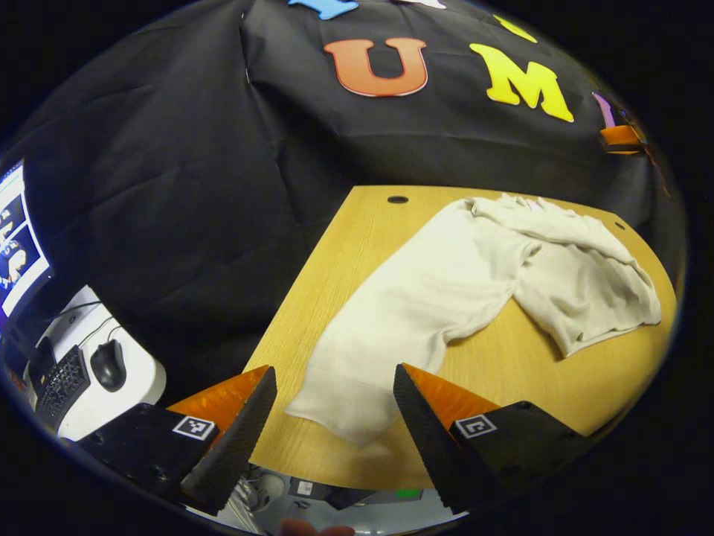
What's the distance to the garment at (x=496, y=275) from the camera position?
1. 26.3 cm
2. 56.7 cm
1
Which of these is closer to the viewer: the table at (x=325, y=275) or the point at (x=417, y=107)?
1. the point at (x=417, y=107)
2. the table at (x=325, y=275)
2
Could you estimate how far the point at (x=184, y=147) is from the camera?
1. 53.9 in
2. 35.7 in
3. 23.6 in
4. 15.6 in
4
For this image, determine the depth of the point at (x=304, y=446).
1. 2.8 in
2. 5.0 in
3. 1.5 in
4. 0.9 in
2
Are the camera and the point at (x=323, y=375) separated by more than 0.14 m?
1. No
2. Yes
2
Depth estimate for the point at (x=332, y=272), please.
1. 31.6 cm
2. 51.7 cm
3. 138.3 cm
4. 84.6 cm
1
